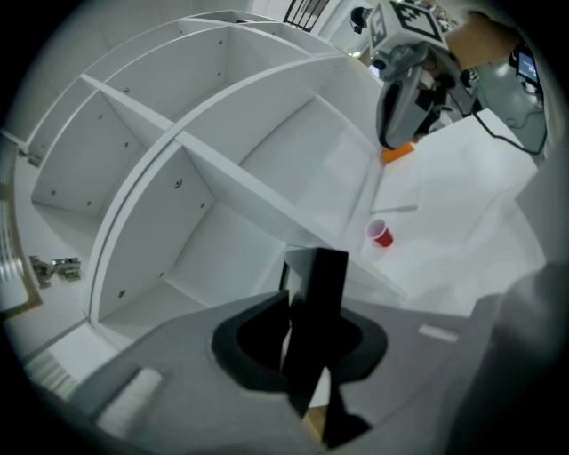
- the spot at <250, 273> or the spot at <304, 153> farther away: the spot at <304, 153>
- proximity winner the spot at <177, 284> vs the spot at <357, 266>: the spot at <357, 266>
- sensor-to-spot at <319, 231> distance: 158 mm
